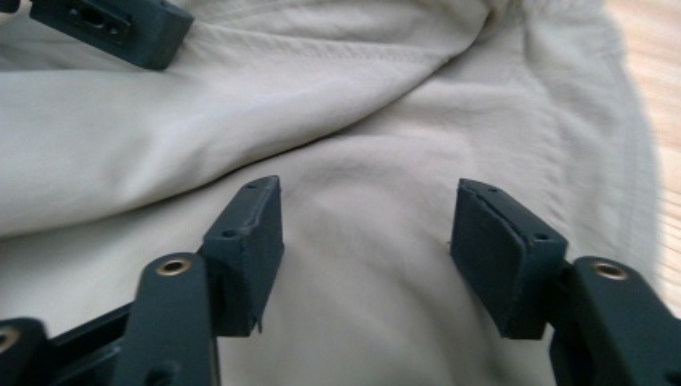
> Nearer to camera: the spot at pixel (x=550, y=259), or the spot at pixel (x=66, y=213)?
the spot at pixel (x=550, y=259)
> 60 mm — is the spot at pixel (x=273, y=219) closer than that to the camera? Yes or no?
no
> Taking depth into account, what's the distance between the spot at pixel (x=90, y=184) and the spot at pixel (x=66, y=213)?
10 mm
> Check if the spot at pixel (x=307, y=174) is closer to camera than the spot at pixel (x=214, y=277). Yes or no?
no
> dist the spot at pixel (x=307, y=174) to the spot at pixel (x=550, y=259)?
66 mm
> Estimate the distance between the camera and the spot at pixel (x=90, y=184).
97 mm
